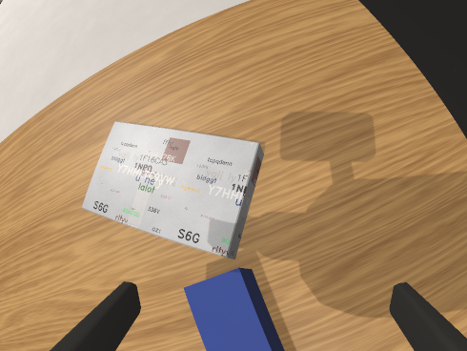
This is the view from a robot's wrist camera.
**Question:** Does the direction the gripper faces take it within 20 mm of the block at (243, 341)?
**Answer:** nope

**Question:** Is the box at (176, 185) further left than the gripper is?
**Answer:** yep

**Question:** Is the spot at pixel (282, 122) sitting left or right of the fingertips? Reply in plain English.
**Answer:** right

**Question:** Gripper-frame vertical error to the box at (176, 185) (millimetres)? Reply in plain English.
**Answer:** Estimate: 22 mm up.

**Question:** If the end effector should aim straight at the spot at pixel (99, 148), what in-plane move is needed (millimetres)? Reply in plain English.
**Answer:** You'd go 161 mm left and 48 mm up.

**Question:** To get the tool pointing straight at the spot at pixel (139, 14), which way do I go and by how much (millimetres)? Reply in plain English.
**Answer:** Translate 165 mm left and 220 mm up.

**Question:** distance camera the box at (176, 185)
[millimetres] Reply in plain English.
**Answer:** Around 201 mm.

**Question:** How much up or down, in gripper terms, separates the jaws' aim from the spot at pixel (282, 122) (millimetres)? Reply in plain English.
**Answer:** You need 67 mm up.

